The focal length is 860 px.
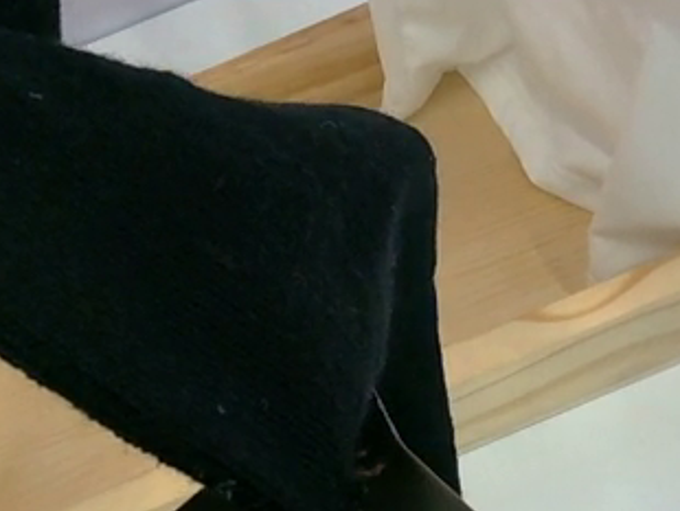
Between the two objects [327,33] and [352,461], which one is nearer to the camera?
[352,461]

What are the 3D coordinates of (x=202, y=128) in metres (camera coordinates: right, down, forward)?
(-0.016, -0.015, 0.099)

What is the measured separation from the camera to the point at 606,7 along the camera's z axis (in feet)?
1.043

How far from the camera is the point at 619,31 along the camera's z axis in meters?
0.315

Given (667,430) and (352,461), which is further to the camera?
(667,430)

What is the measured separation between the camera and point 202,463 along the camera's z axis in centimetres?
7.8

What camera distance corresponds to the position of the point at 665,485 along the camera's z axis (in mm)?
314

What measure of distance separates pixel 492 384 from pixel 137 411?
9.92 inches

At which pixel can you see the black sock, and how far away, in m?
(53, 196), 0.081 m

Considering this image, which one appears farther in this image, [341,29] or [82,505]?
[341,29]

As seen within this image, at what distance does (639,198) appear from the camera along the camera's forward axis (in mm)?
314

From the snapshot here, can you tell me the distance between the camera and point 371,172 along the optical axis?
0.412 feet

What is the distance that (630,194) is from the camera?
0.314 metres

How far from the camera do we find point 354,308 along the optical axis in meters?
0.106

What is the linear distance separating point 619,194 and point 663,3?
0.076m

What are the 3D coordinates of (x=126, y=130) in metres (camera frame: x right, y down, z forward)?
(-0.023, -0.013, 0.091)

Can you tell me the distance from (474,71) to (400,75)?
44 mm

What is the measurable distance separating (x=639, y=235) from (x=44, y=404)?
0.911 feet
